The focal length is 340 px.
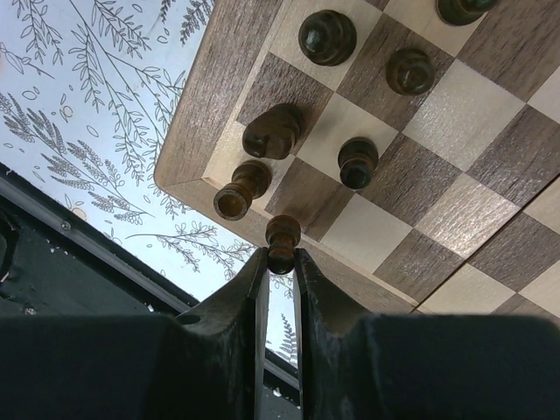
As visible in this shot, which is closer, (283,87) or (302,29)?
(302,29)

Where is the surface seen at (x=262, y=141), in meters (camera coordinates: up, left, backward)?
(0.023, 0.006, -0.108)

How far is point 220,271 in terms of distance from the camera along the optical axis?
217 millimetres

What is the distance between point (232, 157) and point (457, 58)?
9.5 cm

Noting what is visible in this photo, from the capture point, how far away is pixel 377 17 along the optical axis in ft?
0.39

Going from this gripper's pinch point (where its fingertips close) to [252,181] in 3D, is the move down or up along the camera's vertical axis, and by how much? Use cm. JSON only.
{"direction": "up", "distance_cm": 3.3}

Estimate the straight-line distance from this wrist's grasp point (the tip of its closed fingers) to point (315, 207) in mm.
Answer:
28

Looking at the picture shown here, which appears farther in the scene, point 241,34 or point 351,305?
point 241,34

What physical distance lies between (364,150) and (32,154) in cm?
20.0

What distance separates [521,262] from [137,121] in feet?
0.65

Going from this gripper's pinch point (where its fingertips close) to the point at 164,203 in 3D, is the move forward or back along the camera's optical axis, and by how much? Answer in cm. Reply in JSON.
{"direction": "forward", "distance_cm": 5.3}

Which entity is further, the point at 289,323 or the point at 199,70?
the point at 289,323

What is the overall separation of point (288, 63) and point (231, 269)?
129 mm

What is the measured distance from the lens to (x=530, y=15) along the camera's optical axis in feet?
0.36

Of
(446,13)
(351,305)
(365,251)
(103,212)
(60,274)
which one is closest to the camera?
(351,305)

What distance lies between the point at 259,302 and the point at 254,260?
33mm

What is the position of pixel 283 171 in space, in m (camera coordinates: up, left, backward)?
(0.018, 0.000, -0.151)

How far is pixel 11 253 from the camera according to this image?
0.812ft

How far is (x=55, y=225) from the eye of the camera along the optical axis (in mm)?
232

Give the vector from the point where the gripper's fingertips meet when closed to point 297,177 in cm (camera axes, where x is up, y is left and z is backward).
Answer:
(3.5, -0.8, -0.2)

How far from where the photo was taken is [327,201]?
0.502 feet

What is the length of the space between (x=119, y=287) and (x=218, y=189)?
0.436 feet

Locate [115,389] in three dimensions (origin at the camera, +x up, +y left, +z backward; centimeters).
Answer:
(-1.5, 1.5, -3.0)

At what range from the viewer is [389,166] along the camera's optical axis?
5.52 inches

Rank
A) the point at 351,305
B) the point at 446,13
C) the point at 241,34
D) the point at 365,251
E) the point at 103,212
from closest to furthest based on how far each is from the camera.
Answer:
1. the point at 351,305
2. the point at 446,13
3. the point at 241,34
4. the point at 365,251
5. the point at 103,212

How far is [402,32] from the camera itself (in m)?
0.12

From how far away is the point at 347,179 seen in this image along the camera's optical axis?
0.12 meters
